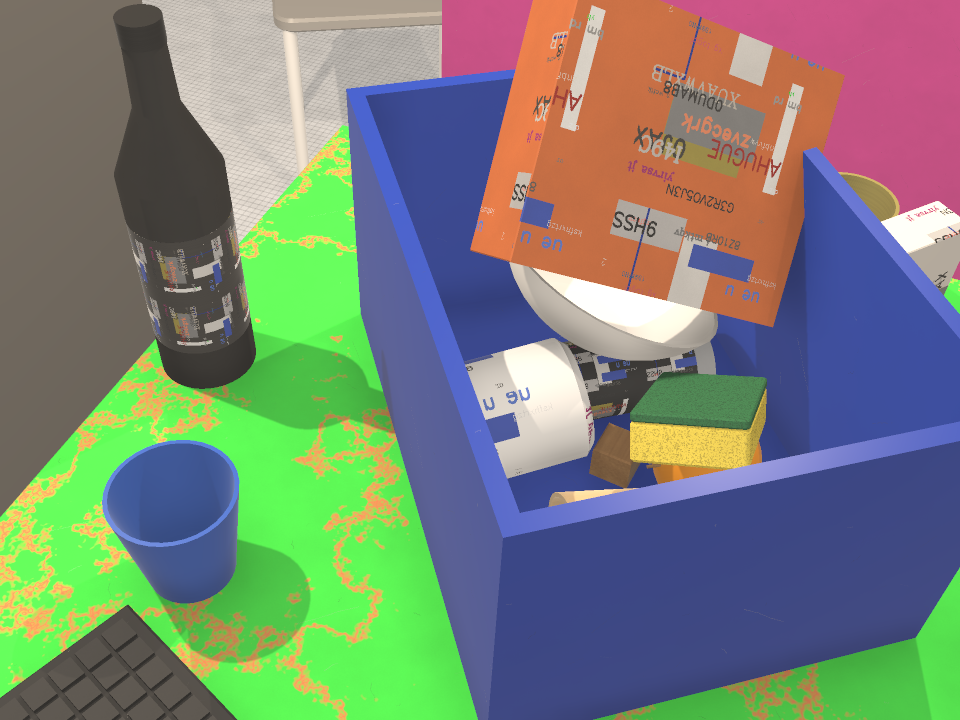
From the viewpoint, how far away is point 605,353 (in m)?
0.744

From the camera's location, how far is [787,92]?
711 mm

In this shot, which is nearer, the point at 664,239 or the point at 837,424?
the point at 664,239

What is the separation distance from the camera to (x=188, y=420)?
2.719ft

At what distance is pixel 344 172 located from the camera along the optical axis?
106.3 cm

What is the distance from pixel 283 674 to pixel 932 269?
52.8 centimetres

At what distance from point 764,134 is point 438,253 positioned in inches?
11.34

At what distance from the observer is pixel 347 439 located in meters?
0.820

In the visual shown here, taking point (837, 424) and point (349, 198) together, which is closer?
point (837, 424)

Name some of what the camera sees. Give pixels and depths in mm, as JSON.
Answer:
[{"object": "cup", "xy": [177, 509], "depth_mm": 736}, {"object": "jar", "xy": [534, 405], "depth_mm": 700}]

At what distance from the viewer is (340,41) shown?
9.921 ft

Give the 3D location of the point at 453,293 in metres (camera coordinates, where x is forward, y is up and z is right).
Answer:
(0.917, 0.057, -0.023)

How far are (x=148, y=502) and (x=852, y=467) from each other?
17.77 inches

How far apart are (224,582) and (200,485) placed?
68mm

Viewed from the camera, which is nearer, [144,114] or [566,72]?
[566,72]

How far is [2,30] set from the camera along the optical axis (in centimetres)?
95.0

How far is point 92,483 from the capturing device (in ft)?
2.569

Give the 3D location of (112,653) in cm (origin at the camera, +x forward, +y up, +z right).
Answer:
(67.3, -18.5, -23.2)
